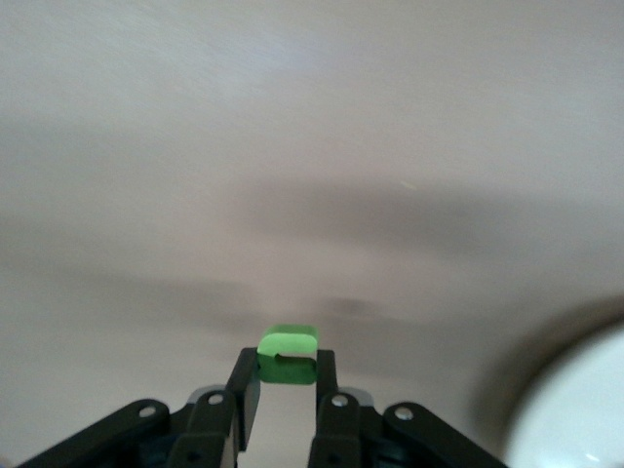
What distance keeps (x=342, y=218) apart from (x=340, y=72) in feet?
0.245

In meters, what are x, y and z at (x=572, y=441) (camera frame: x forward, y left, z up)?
(0.237, -0.164, -0.130)

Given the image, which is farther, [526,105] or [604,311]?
[604,311]

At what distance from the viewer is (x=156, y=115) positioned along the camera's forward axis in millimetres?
194

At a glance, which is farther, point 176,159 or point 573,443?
point 573,443

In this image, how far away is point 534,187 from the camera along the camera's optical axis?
0.200 m

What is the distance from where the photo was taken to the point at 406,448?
0.101 metres

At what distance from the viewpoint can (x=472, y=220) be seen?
20.5cm

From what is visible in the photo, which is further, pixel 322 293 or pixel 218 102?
pixel 322 293

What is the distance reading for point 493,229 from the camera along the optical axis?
8.12 inches

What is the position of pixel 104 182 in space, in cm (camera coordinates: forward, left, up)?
(20.4, 11.4, 2.9)

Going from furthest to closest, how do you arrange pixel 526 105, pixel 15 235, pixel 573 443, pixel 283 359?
1. pixel 573 443
2. pixel 15 235
3. pixel 526 105
4. pixel 283 359

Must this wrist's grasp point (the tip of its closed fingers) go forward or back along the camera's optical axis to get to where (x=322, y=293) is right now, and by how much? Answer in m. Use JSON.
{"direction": "forward", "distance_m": 0.055}

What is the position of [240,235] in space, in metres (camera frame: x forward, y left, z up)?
(0.210, 0.041, 0.000)

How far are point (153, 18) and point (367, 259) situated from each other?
164 mm

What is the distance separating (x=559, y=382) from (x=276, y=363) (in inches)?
7.17

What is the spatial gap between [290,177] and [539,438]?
0.224 meters

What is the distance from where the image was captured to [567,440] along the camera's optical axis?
23.7cm

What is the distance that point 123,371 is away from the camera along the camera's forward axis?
0.236 m

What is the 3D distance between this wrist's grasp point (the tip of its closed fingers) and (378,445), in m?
0.065

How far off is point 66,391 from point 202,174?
6.75 inches

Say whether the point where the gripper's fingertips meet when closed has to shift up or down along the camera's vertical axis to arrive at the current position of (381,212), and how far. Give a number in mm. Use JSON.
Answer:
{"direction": "up", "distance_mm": 72}

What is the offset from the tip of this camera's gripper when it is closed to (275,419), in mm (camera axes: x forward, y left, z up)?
(80, 15, -60)

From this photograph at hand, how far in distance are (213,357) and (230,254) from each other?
0.068 metres

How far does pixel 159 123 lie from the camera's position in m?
0.195

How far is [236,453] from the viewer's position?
117 millimetres

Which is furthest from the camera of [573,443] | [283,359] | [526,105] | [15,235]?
[573,443]
